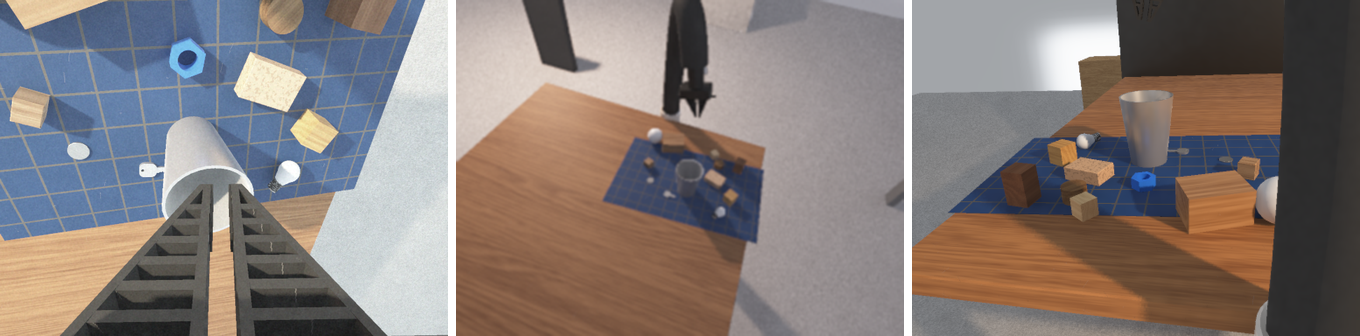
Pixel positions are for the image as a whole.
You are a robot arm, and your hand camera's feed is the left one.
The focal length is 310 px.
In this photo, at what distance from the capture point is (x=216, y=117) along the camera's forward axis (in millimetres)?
372

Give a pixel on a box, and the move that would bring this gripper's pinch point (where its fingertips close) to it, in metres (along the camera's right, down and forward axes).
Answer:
[268,82], offset (0.050, -0.102, 0.207)

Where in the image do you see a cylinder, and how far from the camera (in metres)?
(281,15), 0.293 metres

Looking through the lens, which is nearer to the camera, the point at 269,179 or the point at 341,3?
the point at 341,3

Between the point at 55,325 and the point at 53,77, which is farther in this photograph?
the point at 55,325

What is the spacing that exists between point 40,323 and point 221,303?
33.3 centimetres

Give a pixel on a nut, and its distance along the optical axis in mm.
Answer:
(189, 67), 318 mm

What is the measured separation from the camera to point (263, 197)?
475mm

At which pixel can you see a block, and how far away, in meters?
(361,13), 0.280 meters

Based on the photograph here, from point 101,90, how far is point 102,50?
0.04 metres

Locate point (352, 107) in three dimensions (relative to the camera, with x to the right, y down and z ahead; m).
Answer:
(0.171, -0.079, 0.409)

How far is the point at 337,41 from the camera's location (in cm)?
34.7

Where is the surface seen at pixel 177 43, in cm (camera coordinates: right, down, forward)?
(-4.5, -12.1, 30.2)

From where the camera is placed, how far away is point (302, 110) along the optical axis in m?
0.39

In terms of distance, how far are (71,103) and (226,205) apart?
0.640 feet

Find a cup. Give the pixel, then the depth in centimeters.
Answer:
[195,154], 28.5 centimeters

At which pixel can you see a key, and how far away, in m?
[149, 169], 0.392 m

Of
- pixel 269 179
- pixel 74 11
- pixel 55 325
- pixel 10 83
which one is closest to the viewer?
pixel 74 11

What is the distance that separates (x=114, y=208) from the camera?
1.386 ft

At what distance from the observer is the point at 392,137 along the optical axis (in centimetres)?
157.5

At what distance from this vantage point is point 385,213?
1.98 metres

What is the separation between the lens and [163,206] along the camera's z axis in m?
0.28

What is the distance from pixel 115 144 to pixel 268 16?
21.7cm
